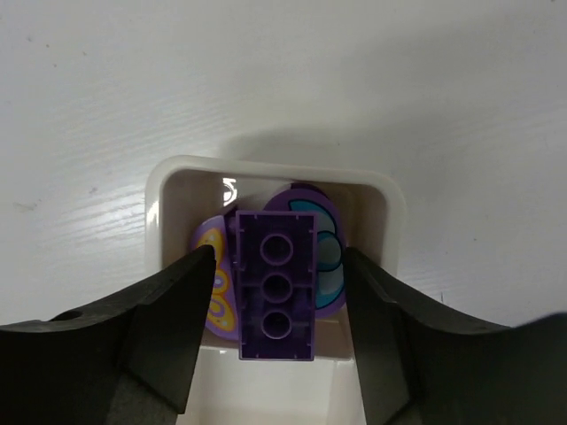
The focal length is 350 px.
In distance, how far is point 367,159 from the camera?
0.616 ft

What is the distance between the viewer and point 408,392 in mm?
68

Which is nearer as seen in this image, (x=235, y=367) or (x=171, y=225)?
(x=171, y=225)

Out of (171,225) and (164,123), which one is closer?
(171,225)

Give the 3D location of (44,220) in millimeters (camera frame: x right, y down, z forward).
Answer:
(-142, 6, 197)

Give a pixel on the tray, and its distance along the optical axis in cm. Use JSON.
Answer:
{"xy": [266, 168], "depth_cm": 12.9}

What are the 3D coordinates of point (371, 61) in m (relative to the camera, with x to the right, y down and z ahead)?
(0.042, -0.077, 0.179)

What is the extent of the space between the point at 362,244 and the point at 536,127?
0.115 metres

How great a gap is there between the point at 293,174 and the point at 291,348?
0.232 ft

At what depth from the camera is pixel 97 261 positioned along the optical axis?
0.201m

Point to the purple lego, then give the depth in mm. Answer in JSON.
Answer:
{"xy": [275, 285], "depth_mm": 139}

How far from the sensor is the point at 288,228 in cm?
13.3

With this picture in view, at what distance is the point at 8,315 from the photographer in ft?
0.683

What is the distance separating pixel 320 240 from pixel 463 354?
0.107 metres

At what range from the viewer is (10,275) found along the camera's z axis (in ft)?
0.668

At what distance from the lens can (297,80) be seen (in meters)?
0.181

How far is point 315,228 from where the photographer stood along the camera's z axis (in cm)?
13.2

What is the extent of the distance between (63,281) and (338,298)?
16.3cm
